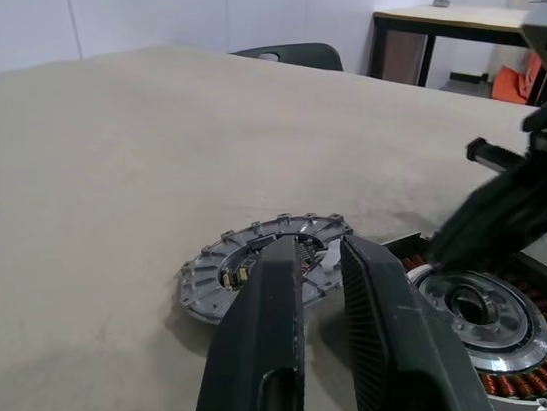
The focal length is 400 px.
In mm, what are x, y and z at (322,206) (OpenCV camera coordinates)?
(32, 1, 257)

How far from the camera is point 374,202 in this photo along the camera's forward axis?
263 millimetres

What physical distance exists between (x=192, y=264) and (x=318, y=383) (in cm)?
8.0

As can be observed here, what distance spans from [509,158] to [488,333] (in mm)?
96

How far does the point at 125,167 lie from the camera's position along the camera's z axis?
30.0 centimetres

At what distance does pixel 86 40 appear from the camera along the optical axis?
69.1 centimetres

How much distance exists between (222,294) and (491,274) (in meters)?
0.12

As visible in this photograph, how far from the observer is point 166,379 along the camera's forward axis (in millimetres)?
146

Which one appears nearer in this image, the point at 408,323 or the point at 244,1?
the point at 408,323

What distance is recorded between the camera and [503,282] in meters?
0.16

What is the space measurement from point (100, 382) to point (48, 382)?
19 mm

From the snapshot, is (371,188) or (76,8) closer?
(371,188)

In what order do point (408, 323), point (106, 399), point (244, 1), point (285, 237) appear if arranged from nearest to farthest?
1. point (408, 323)
2. point (285, 237)
3. point (106, 399)
4. point (244, 1)

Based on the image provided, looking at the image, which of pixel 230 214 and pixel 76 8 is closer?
pixel 230 214

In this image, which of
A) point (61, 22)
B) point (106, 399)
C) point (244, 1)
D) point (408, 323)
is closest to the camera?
point (408, 323)

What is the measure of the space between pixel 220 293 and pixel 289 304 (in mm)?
105

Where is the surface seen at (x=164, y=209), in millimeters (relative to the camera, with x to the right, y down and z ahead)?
(-68, 3, 249)

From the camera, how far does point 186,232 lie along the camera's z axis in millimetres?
228

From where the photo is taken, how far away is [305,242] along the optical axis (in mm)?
192

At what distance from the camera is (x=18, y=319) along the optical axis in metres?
0.17

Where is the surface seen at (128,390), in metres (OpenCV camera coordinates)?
(-0.053, 0.068, 0.142)

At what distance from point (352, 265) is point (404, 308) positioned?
0.071 ft

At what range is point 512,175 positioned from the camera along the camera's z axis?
170mm
